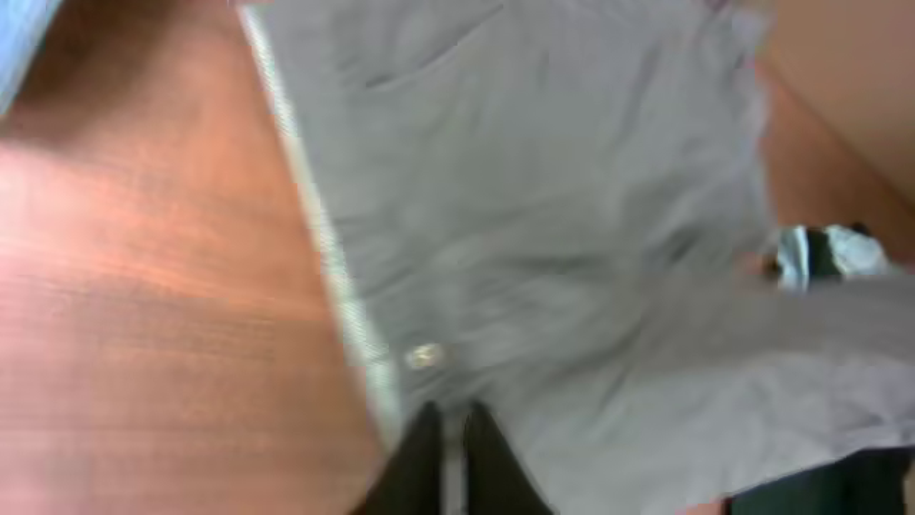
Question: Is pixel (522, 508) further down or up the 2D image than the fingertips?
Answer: Down

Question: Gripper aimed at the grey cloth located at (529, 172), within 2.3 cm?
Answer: No

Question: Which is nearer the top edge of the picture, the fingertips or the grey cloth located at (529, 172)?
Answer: The grey cloth located at (529, 172)

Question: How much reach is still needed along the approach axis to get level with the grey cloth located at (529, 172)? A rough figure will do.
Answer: 11 in

